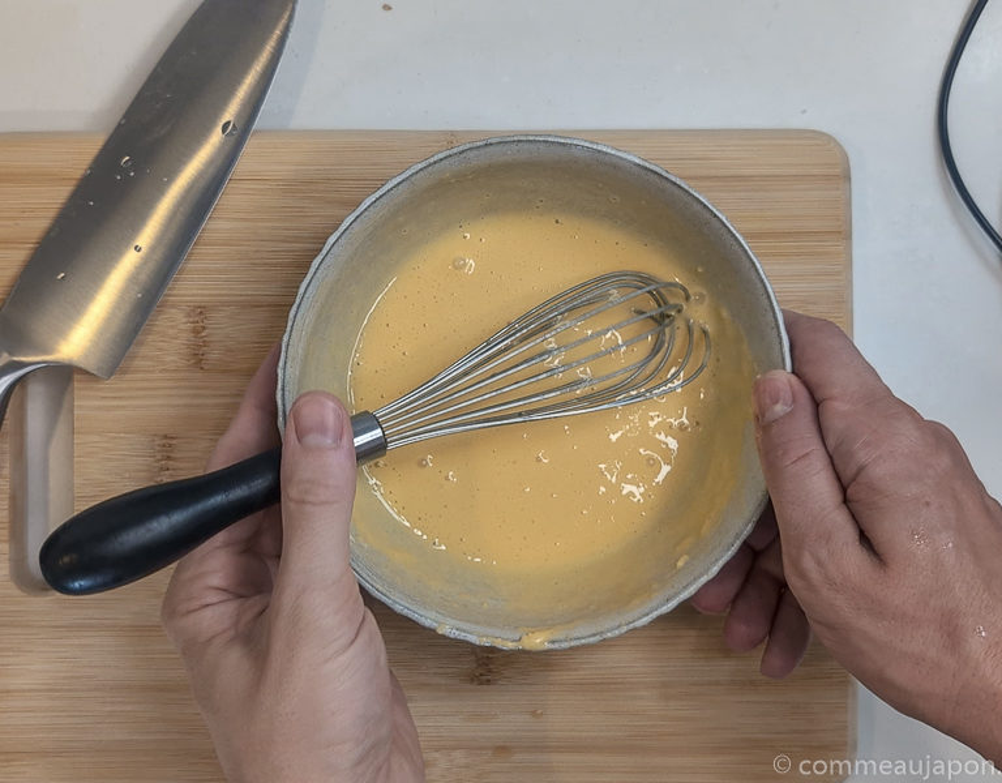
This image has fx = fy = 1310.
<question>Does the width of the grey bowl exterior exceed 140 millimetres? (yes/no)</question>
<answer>Yes</answer>
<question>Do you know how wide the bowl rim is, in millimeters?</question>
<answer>177</answer>
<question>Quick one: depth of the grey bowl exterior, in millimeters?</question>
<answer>464</answer>
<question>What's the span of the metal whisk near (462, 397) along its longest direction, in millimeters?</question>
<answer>255</answer>
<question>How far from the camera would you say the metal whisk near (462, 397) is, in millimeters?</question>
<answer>493</answer>
